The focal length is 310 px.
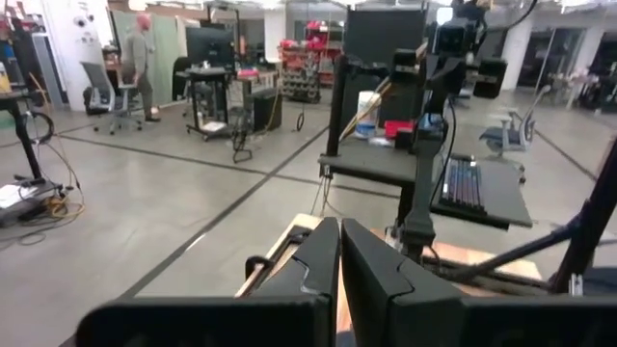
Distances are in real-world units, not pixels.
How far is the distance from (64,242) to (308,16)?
3794 millimetres

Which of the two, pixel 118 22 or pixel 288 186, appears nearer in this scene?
pixel 288 186

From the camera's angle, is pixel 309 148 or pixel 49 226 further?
pixel 309 148

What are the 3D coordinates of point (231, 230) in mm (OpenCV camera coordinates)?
(-570, 391, 2242)

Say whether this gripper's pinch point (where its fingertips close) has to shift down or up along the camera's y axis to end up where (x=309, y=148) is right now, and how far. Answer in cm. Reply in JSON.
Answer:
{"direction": "up", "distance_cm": 32.6}

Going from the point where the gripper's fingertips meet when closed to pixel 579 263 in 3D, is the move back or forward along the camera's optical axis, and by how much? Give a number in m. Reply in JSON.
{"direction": "forward", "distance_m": 0.600}

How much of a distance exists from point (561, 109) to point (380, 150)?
4.694 meters

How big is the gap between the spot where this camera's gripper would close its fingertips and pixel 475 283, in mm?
786

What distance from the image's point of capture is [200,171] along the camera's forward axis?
3.019 metres

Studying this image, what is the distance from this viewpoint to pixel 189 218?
2.376 metres

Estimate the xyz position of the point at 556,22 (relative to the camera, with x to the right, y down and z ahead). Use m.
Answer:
(3.207, -2.008, 4.034)

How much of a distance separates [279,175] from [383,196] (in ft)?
3.196

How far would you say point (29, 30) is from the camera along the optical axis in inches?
142.68

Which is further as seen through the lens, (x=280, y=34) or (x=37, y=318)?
(x=280, y=34)

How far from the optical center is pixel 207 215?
7.907ft

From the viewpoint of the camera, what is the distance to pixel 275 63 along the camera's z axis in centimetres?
438.5

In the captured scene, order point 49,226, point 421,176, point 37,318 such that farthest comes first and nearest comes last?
point 49,226, point 37,318, point 421,176

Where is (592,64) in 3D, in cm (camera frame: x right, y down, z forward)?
(367.2, -146.7, 403.7)

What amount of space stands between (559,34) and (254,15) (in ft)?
13.396

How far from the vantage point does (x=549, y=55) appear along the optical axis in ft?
13.741

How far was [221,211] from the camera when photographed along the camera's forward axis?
8.028 ft

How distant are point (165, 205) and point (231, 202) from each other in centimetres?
53.5

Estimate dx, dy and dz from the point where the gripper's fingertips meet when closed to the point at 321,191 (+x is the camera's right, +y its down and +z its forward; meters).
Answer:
(0.079, 0.111, 2.613)

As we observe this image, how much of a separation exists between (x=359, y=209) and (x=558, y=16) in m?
3.965

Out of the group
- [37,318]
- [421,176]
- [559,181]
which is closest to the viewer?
[421,176]

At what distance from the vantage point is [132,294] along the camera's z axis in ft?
5.744

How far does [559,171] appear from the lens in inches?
118.95
